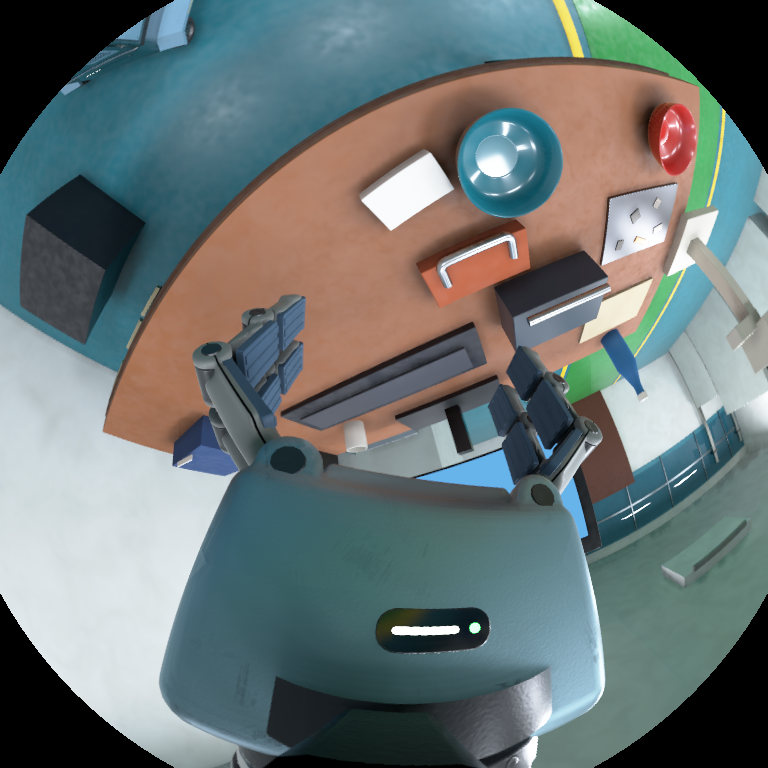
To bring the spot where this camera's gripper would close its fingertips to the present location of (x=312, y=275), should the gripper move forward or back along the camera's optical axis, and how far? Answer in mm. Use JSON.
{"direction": "forward", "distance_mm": 213}

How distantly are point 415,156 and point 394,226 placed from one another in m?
0.096

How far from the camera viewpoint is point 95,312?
629 mm

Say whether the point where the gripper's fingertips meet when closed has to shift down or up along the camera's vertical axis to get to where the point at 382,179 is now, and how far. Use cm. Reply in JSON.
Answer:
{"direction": "up", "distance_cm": 22.2}

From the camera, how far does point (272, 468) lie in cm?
4.9

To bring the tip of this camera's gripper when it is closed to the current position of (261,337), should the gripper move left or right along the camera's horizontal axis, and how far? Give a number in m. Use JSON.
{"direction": "left", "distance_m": 0.060}

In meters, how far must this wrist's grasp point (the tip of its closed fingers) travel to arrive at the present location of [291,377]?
0.066

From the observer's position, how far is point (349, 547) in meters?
0.038

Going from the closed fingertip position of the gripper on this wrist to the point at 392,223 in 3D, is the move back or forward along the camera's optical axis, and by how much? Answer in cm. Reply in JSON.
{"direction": "forward", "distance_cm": 14.0}

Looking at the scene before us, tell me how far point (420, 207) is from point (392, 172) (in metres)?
0.057

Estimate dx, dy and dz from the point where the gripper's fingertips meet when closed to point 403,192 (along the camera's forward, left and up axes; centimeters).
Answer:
(10.4, -0.9, 20.7)

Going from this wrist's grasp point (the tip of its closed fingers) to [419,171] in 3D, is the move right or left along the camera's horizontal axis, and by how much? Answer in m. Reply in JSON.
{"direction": "right", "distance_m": 0.027}

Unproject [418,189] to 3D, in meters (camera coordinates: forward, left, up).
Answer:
(0.249, -0.041, 0.228)

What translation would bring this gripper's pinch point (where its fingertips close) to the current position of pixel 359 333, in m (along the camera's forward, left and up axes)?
(0.351, 0.060, 0.081)

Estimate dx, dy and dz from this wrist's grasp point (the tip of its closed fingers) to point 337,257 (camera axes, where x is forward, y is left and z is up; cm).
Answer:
(19.5, 8.0, 16.4)

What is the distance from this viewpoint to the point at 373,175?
0.244 meters

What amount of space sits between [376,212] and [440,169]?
0.094 m

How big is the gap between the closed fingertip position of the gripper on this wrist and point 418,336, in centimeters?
40.6

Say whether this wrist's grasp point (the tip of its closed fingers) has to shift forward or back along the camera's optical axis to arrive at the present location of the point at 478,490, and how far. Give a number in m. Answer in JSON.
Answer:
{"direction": "back", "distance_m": 0.090}

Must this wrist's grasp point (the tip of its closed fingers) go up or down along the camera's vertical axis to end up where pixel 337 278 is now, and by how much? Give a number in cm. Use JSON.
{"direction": "up", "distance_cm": 14.5}
